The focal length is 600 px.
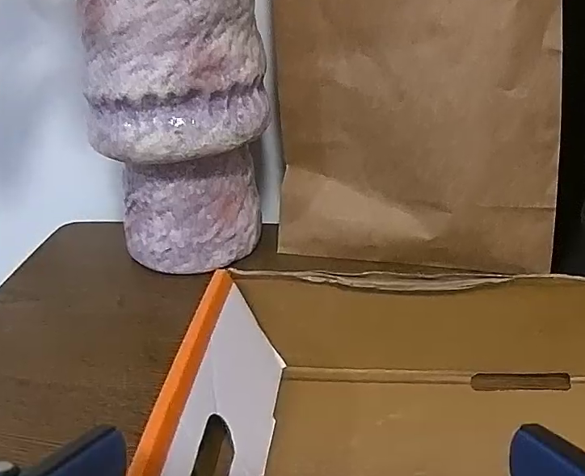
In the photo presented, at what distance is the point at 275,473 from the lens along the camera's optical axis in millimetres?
270

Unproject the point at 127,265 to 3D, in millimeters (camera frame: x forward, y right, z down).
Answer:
(465, -131, 21)

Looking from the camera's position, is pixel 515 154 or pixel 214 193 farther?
pixel 214 193

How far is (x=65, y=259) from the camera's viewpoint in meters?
0.481

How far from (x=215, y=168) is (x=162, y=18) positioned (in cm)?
11.5

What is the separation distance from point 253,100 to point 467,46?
0.149m

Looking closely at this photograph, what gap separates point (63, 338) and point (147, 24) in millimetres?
209

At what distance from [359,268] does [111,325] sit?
181mm

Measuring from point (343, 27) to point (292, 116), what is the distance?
78mm

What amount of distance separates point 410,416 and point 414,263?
0.154m

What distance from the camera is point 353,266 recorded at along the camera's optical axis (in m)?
0.444

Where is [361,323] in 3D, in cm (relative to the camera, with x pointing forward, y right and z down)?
(31.3, 3.6, 4.5)

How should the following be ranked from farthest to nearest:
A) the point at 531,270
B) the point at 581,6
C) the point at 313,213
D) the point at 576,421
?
the point at 313,213
the point at 531,270
the point at 581,6
the point at 576,421

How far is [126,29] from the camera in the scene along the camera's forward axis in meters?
0.350

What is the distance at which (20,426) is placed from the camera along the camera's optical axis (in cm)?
30.6

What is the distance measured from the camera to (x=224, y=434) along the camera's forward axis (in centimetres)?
24.6

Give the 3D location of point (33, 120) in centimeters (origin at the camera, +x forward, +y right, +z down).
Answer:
(53.5, -24.8, -11.6)

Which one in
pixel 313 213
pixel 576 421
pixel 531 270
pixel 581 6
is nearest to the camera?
pixel 576 421

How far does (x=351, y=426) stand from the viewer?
0.295 meters

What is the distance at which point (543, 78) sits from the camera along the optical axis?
376 mm

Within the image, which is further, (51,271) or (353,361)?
(51,271)

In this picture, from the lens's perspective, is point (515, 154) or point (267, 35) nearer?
point (515, 154)

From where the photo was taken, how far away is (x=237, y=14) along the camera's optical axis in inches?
14.75
